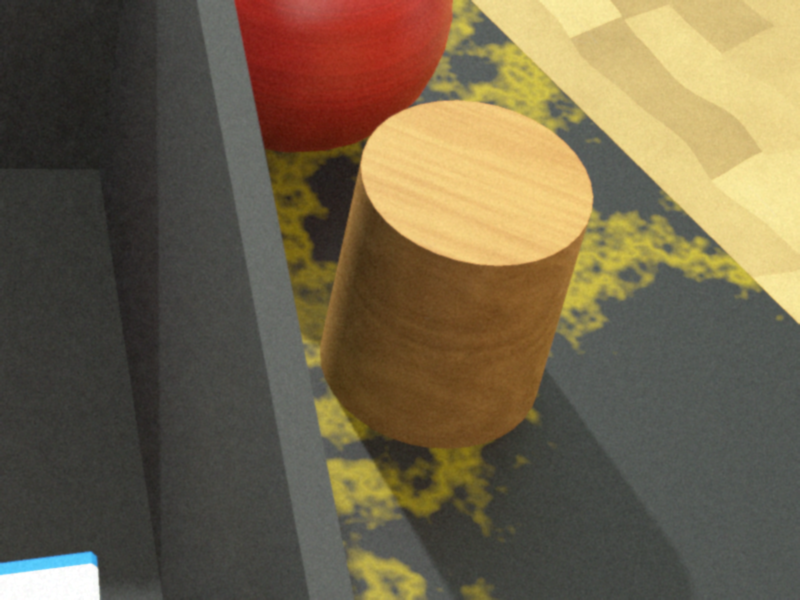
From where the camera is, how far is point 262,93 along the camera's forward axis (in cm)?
73.6

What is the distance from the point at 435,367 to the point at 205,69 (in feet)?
0.363

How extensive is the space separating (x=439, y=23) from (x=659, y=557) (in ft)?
0.458

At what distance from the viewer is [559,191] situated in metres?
0.694

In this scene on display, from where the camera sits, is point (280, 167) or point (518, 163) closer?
point (518, 163)

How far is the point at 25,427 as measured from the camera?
696 millimetres

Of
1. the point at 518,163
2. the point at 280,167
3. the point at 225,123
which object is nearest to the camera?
the point at 225,123

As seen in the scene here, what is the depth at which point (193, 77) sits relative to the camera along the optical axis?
63.0 centimetres

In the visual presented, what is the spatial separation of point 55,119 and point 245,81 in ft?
0.461

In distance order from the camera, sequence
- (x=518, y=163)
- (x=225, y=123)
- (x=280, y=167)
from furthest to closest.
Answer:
(x=280, y=167)
(x=518, y=163)
(x=225, y=123)

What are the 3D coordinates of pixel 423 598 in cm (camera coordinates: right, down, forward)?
(0.5, 6.5, 68.5)

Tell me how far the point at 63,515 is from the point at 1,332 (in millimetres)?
55

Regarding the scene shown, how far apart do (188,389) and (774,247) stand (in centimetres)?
116.4

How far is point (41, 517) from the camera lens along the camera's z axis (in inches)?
26.72

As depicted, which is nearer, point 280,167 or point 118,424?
point 118,424

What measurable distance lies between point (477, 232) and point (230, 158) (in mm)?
99

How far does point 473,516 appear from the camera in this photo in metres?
0.704

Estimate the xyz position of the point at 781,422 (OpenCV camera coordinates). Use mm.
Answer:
(90, 29, 741)

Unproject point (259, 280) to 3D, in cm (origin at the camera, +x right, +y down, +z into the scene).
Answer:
(-2.6, -0.4, 57.4)

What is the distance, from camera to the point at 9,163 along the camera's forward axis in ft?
2.460

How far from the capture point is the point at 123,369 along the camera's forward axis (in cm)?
71.3

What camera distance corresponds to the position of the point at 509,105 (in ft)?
2.633
